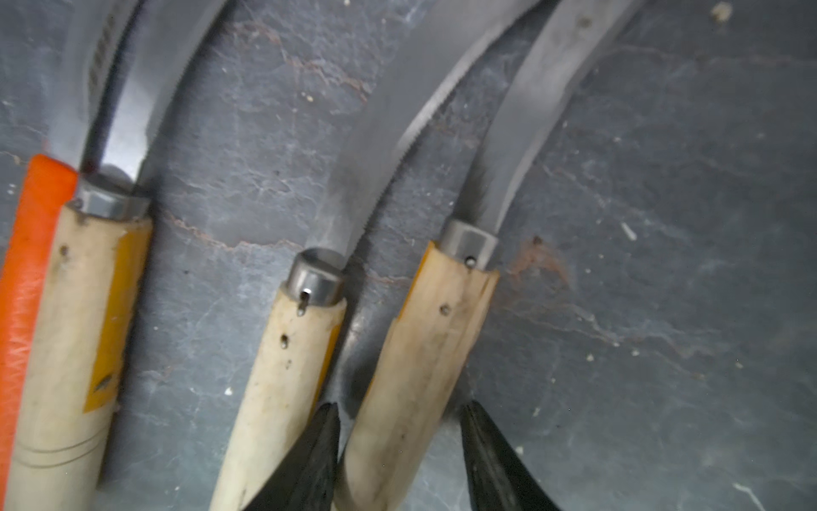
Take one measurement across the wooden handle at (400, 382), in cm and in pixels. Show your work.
Real span ≈ 2.1 cm
Edge pixels: (375, 372), (446, 403)
Span in the image = sqrt((446 - 375)^2 + (403 - 372)^2) = 77 px
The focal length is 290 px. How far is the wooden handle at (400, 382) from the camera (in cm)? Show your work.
Distance from the camera = focal length * real span / span in the image = 290 * 2.1 / 77 = 7.9 cm
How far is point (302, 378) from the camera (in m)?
0.084
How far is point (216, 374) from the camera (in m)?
0.108
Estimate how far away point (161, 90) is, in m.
0.085
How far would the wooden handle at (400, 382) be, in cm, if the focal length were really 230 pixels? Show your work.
Distance from the camera = focal length * real span / span in the image = 230 * 2.1 / 77 = 6.3 cm
